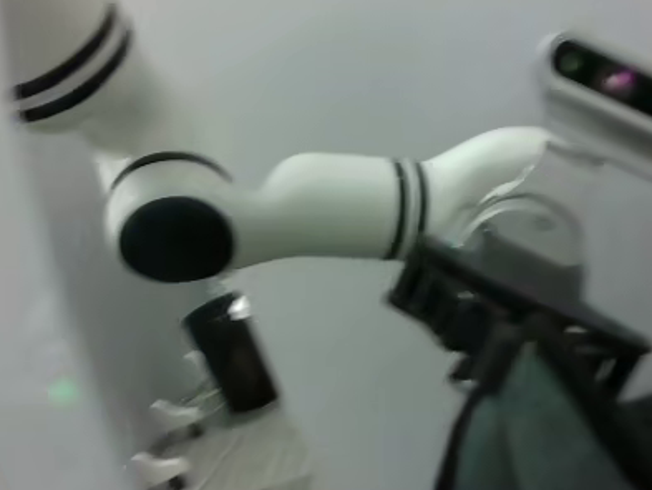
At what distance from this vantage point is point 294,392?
0.863 meters

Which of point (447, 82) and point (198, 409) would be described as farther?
point (198, 409)

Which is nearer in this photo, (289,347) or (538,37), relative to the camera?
(538,37)

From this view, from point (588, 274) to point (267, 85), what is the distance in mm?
283

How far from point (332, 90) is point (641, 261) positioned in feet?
0.874

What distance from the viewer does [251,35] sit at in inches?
29.60

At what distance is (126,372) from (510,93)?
245.7cm

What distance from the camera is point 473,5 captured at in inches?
28.43

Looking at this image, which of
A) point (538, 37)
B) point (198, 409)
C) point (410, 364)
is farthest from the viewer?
point (198, 409)

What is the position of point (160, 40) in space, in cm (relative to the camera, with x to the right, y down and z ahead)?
(-12.3, -15.1, 76.3)

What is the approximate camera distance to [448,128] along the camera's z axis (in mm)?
749

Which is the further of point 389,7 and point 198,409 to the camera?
point 198,409

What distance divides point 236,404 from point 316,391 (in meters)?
2.405

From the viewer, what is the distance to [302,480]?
8.585 ft

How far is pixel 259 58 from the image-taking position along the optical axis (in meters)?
0.756

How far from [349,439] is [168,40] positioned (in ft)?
1.193

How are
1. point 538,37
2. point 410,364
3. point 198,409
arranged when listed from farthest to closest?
point 198,409 → point 410,364 → point 538,37

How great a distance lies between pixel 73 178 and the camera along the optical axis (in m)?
2.709

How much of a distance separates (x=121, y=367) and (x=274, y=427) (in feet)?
1.605

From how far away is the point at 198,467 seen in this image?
293.8 centimetres

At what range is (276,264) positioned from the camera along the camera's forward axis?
81.4 centimetres

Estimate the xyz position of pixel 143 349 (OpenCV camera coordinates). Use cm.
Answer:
(-57.3, 32.9, 315.9)

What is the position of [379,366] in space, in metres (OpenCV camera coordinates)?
(0.044, 0.101, 0.833)
